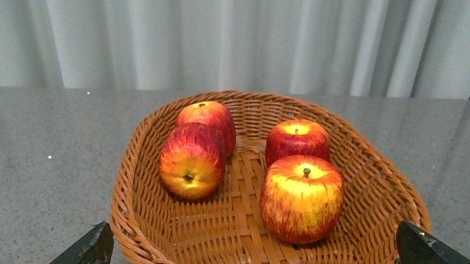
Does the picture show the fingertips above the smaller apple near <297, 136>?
No.
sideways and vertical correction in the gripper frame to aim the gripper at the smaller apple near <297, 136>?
Go 69 millimetres to the right and 81 millimetres down.
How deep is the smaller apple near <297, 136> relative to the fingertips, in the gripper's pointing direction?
222 millimetres.
